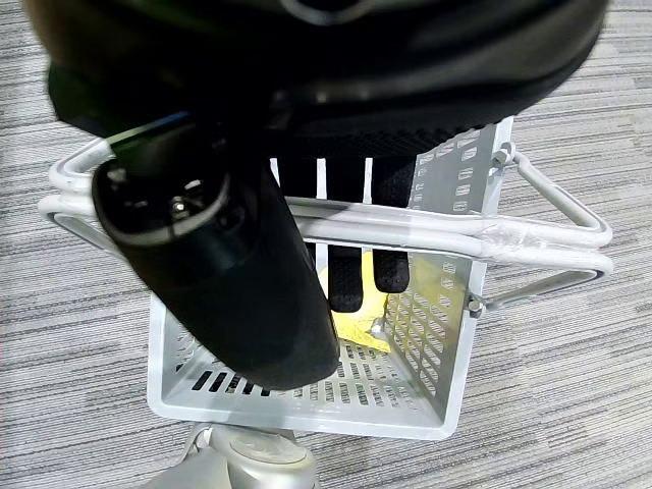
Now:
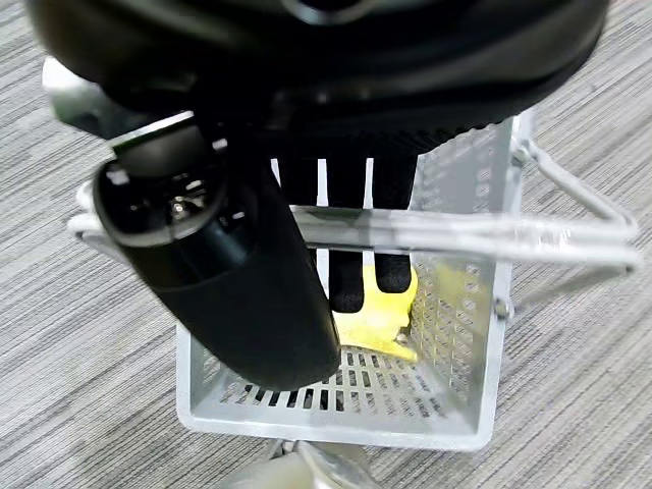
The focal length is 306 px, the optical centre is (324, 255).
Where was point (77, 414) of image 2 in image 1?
[117, 318]
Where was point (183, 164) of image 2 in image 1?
on the gripper
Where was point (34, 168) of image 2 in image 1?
hidden
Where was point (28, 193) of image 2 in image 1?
hidden
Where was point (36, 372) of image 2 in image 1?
[90, 259]
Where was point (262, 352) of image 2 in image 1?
on the gripper
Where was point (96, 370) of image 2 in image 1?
hidden
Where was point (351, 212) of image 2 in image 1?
moved
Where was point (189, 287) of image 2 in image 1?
on the gripper
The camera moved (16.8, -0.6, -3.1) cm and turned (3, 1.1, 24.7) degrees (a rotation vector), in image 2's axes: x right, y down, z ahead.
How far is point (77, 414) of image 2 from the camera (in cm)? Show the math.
Match in image 1: (117, 318)
Lens distortion: small
Corrected for the turn = (117, 318) rotated by (-3, -1.1, -24.7) degrees = (155, 420)
Shift in x = 155 - 77 = 78 px
Pixels from centre = 155 - 324 = -169 px
Depth = (focal length * move right - pixels from centre * move ahead) / shift = (306 * 16.8 - (-169) * (-3.1)) / 78 = (5140.8 - 523.9) / 78 = 4616.9 / 78 = 59.2 cm
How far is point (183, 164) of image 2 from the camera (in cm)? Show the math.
Match in image 1: it moves with the camera, so can't triangulate
Depth by eye ≈ 5.7 cm
